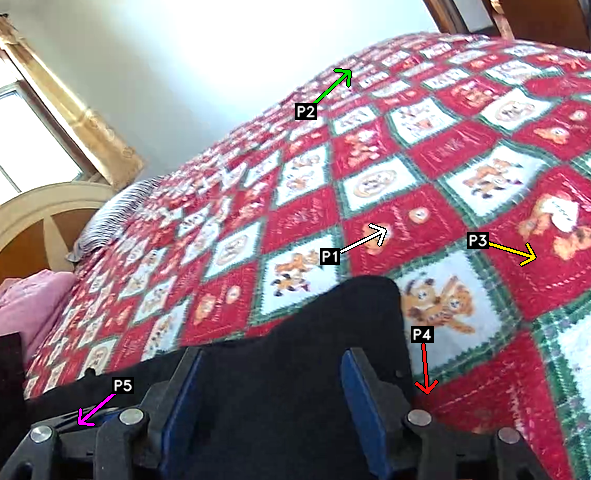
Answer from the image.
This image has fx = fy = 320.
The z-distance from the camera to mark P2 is 39.5in.
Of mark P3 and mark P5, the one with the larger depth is mark P5.
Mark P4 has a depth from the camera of 5.2in.
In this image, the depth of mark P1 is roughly 10.3in.
